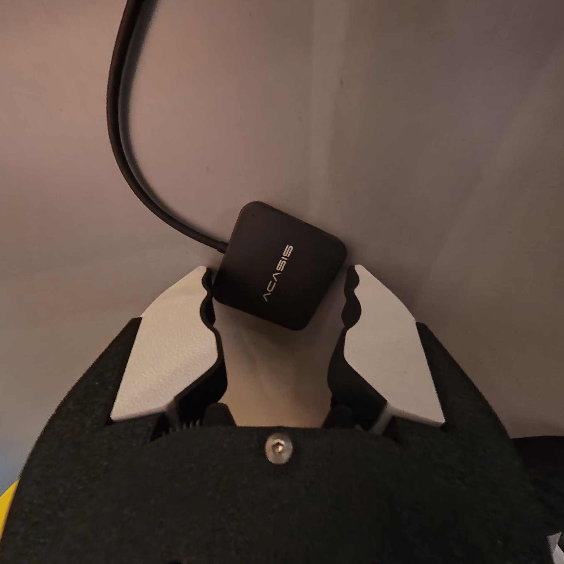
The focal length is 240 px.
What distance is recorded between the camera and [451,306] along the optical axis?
153 millimetres

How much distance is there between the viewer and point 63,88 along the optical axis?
10.8 cm

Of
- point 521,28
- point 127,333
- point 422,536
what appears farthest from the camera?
point 521,28

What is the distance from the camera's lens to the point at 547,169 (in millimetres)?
122

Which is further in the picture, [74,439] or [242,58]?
[242,58]

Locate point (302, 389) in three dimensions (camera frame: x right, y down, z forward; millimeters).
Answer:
(15, 81, 179)

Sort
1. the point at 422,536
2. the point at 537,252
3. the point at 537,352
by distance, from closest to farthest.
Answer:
the point at 422,536
the point at 537,252
the point at 537,352

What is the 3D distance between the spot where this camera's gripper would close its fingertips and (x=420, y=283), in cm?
8.7

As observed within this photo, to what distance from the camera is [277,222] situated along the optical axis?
123 millimetres

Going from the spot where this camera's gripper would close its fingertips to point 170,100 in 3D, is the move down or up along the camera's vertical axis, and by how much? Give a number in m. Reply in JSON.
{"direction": "up", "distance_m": 0.076}

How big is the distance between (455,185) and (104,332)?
23.0 cm

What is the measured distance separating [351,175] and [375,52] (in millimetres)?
49

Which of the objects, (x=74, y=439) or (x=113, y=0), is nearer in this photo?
(x=74, y=439)

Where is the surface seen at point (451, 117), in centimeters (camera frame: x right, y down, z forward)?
(8.1, -7.9, 11.3)

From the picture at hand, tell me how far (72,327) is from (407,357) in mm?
197

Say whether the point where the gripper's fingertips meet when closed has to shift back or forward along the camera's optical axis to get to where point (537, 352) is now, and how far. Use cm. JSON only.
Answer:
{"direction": "forward", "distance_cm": 2.3}

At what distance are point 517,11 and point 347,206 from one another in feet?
0.327

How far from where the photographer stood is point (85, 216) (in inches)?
5.12

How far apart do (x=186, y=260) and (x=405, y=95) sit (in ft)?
0.456

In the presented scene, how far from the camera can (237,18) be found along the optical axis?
9.9 centimetres

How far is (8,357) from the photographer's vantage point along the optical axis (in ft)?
0.544

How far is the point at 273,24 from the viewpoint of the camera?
100 millimetres

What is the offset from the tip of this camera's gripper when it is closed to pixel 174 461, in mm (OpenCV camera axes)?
(-20, 44, -97)

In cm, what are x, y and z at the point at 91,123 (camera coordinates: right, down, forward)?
(-9.1, -7.6, 11.3)

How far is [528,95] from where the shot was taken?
110 mm

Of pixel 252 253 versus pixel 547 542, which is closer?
pixel 547 542

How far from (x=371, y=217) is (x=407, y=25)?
79 mm
